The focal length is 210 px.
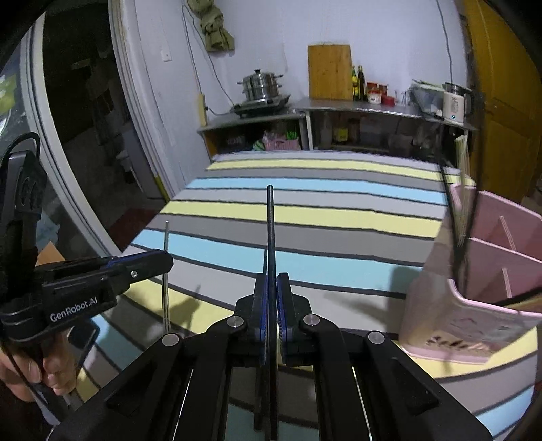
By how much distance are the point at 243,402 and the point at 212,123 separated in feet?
4.727

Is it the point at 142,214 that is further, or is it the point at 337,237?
the point at 142,214

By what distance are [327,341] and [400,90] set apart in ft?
5.324

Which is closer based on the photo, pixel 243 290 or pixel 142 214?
pixel 243 290

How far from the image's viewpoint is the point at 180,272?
0.945 feet

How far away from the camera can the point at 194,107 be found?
1159 mm

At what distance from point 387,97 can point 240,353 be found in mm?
1533

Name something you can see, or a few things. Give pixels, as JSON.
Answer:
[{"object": "black chopstick", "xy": [269, 231]}, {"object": "pink utensil holder", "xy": [440, 305]}]

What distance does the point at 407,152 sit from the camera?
1094 millimetres

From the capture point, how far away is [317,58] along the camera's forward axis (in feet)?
3.474

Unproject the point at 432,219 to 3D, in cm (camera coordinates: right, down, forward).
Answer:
(27.7, -1.4, 27.4)

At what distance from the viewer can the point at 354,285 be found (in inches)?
8.82

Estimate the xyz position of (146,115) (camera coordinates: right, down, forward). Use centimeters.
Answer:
(-71.5, -64.9, 93.0)

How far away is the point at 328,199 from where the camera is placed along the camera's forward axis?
0.360 m

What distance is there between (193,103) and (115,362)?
55.86 inches

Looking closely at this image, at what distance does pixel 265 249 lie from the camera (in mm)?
297

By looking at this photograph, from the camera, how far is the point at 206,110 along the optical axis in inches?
48.40

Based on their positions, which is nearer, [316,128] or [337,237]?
[337,237]
